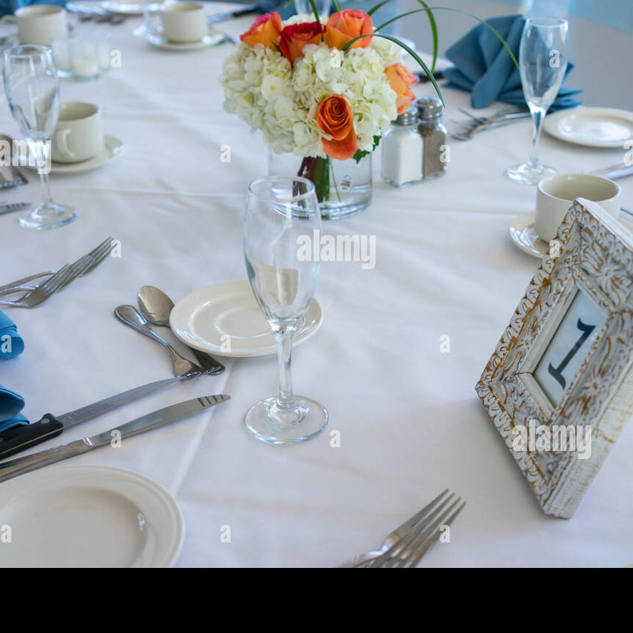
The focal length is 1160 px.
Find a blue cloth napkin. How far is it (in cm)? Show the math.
Location: (496, 66)
Edges: (453, 44), (579, 104)
Apparent size = √((579 - 453)² + (104 - 44)²) = 140 px
True size ≈ 18.3 cm
Depth = focal length · true size / apparent size = 1160 · 18.3 / 140 = 151.6 cm
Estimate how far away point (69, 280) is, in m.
1.063
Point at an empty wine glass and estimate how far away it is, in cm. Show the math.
Location: (282, 294)
Edges: (280, 177), (286, 443)
Apparent size = √((286 - 280)² + (443 - 177)²) = 266 px
True size ≈ 18.2 cm
Depth = focal length · true size / apparent size = 1160 · 18.2 / 266 = 79.4 cm
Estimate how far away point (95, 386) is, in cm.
90.7
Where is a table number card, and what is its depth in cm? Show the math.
Location: (582, 353)
Edges: (533, 490), (624, 230)
Apparent size = √((624 - 533)² + (490 - 230)²) = 275 px
True size ≈ 18.4 cm
Depth = focal length · true size / apparent size = 1160 · 18.4 / 275 = 77.6 cm
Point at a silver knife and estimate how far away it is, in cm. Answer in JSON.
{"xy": [70, 449], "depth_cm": 83.0}
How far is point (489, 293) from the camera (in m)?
1.041
